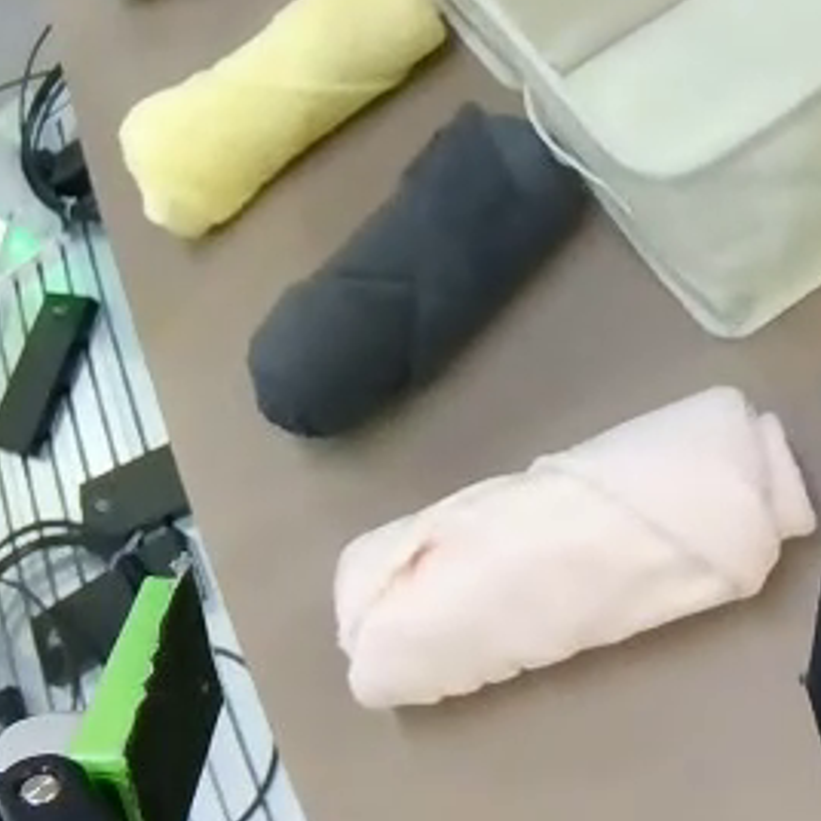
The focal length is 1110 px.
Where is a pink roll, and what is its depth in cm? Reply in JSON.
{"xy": [647, 528], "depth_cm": 44.4}
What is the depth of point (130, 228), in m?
0.76
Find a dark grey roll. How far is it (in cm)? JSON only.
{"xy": [359, 332], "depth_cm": 55.9}
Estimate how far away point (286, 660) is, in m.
0.56
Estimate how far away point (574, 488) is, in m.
0.46
